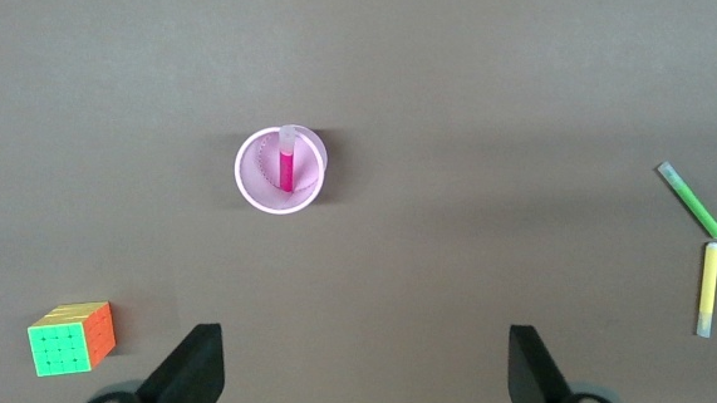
Question: Which way and how far, on each of its three axes, should the hand travel to reach the cup seen at (258, 181)? (in cm) A rough figure will do.
Answer: Left 15 cm, up 2 cm, forward 39 cm.

Question: What is the depth gap between the gripper fingertips and the marker seen at (288, 170), along the approach direction only? (in cm) A rough figure will do.
Answer: Approximately 38 cm.

Question: Operator question: is the marker seen at (288, 170) to the gripper's left in this view?
Answer: Yes.

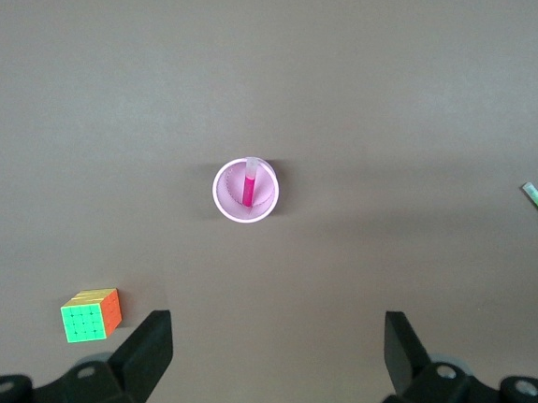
Question: Which way and how far, on each of its three axes, should the hand travel to reach the marker seen at (248, 185)? (in cm) A rough figure will do.
Answer: Left 7 cm, up 5 cm, forward 37 cm.

